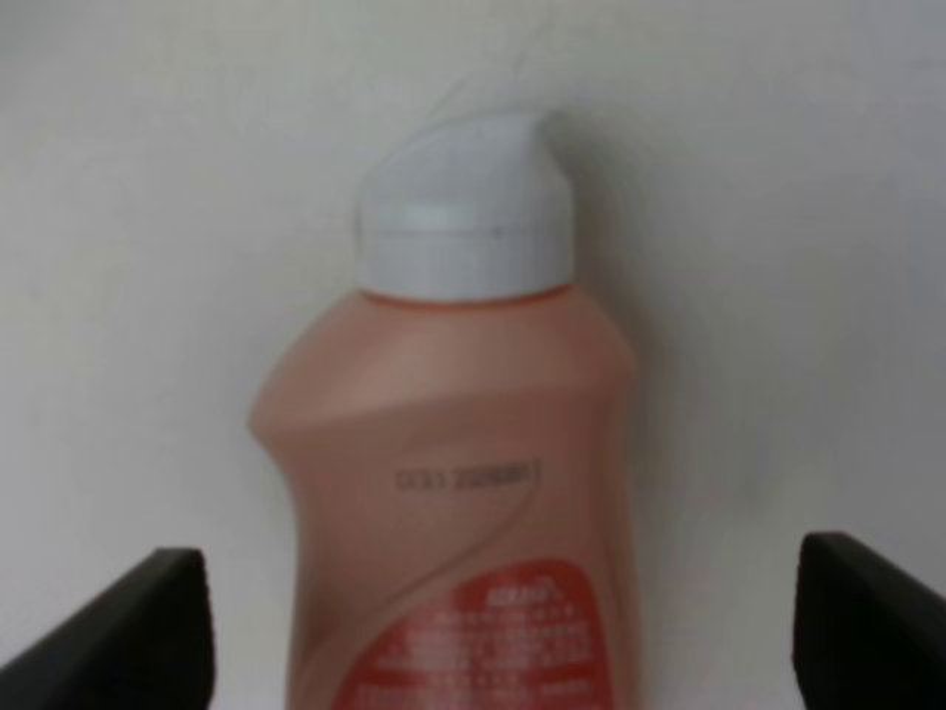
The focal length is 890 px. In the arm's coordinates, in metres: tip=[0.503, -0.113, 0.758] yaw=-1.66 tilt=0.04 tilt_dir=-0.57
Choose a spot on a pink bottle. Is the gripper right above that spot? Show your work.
Pink bottle: at (460, 490)
Where the gripper would land: (507, 590)
Gap right in the image: about -0.006 m
Gap up in the image: about 0.015 m
Image right, in the arm's axes = (cos(yaw), sin(yaw)) = (cos(-1.66), sin(-1.66)) = (-0.089, -0.996)
Image up, in the arm's axes = (-sin(yaw), cos(yaw)) = (0.996, -0.089)
Move = gap right * image right + gap up * image up = -0.006 * (-0.089, -0.996) + 0.015 * (0.996, -0.089) = (0.015, 0.005) m
Target = tip + move = (0.503, -0.113) + (0.015, 0.005) = (0.518, -0.108) m
Length of the move = sqrt(0.015^2 + 0.005^2) = 0.016 m
Lined up (within 0.02 m)? 0.016 < 0.02, so yes
